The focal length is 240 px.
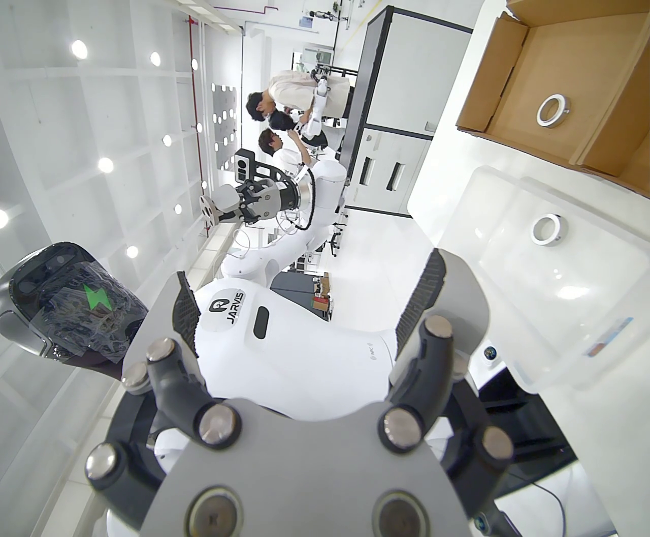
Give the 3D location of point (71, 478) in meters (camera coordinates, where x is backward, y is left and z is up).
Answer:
(-3.172, 3.441, -3.135)

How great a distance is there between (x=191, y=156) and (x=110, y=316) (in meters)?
6.218

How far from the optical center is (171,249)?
5.253 meters

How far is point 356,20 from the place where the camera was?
396.1 centimetres

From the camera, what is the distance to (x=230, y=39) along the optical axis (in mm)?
5085

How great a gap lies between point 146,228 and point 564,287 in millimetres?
5469

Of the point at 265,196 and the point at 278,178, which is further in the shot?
the point at 278,178

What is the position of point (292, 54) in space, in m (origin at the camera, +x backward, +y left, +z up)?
(-5.095, 0.398, 4.472)

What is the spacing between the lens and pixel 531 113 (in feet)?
1.299

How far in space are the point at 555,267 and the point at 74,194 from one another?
15.060 feet

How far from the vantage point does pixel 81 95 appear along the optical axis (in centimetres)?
299.3

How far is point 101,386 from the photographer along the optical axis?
3.802 meters

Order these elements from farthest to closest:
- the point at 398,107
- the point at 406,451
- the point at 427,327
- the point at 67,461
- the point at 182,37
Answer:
the point at 182,37, the point at 67,461, the point at 398,107, the point at 427,327, the point at 406,451

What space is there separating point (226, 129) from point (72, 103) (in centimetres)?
343.3

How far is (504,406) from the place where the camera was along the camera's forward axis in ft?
2.496

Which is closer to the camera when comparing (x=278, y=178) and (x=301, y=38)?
(x=278, y=178)

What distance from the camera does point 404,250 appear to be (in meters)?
2.645

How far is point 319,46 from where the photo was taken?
487.0 cm

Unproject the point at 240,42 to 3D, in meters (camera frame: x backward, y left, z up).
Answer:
(-5.109, 1.525, 4.760)

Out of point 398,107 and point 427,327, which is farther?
point 398,107

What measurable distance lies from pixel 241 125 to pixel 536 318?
685.4 cm

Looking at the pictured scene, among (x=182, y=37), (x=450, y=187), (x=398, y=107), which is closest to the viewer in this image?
(x=450, y=187)

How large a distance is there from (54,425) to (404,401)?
199.91 inches
